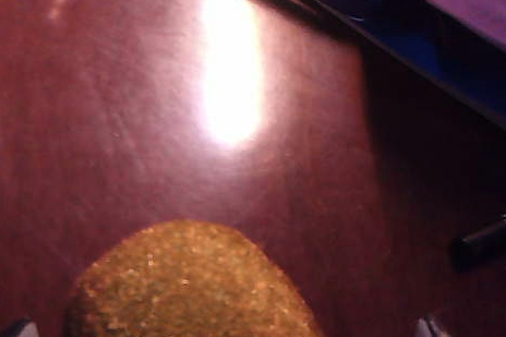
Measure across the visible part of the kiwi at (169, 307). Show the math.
Real size ≈ 5.5 cm
Edge pixels: (69, 307), (309, 307)
Size in the image = 309 - 69 = 240 px
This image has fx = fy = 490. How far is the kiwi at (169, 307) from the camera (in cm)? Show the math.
Depth = focal length * real size / size in the image = 490 * 5.5 / 240 = 11.2 cm
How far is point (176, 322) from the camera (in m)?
0.103
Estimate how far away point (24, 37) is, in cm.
17.5
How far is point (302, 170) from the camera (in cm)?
18.8
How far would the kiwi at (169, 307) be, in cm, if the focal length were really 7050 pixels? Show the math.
Depth = focal length * real size / size in the image = 7050 * 5.5 / 240 = 161.6 cm
